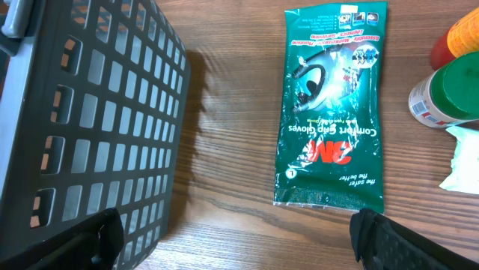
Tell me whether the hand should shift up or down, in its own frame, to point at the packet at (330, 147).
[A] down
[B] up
A
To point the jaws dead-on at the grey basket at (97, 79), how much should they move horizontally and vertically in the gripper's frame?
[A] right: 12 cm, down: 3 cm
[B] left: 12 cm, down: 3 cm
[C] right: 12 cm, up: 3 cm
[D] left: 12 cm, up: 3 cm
D
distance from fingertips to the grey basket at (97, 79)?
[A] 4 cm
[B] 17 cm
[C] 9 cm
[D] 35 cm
B
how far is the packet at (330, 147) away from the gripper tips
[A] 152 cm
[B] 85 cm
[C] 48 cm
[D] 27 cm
D
